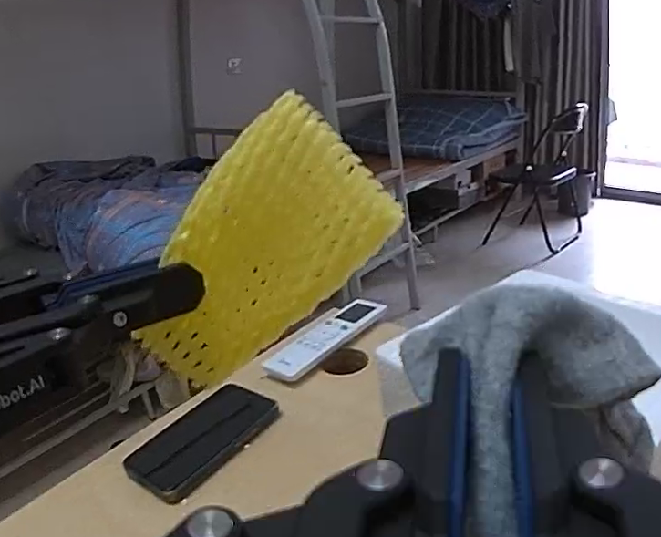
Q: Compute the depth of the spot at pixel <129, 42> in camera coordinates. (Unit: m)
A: 2.33 m
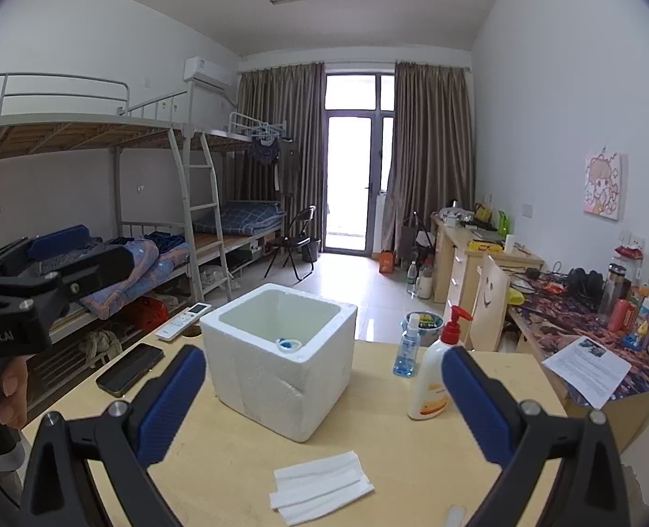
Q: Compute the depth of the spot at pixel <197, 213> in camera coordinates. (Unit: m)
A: 3.32 m
